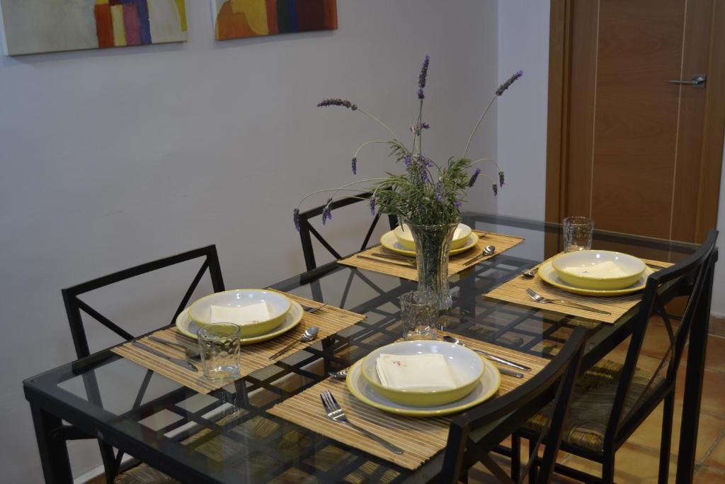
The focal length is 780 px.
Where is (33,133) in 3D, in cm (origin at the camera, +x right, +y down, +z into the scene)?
(-94, -31, 224)

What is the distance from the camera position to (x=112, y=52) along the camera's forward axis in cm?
238

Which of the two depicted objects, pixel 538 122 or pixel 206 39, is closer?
pixel 206 39

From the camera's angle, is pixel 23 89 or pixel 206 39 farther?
pixel 206 39

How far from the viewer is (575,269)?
206cm

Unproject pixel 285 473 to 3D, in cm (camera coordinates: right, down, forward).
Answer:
(-12, 37, 125)

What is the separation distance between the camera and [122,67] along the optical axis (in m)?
2.41

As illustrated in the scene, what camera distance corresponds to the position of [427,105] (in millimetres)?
3619

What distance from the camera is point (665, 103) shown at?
3.55 m

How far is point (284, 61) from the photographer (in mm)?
2912

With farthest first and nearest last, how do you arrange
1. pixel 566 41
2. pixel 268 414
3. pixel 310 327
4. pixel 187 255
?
1. pixel 566 41
2. pixel 187 255
3. pixel 310 327
4. pixel 268 414

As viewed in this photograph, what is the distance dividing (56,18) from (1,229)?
0.62 m

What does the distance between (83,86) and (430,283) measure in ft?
4.03

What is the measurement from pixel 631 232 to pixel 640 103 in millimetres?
623

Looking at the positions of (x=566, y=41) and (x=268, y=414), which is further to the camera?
(x=566, y=41)

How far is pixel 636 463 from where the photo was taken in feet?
8.38

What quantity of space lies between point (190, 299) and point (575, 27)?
2.29m

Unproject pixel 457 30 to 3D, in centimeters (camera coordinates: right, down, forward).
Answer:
(46, -101, 373)

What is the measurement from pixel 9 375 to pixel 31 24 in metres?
1.01

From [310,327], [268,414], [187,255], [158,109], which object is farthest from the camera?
[158,109]

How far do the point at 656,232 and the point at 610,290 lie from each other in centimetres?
198

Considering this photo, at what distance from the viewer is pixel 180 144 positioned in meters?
2.61

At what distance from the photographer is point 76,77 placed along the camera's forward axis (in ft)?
7.55
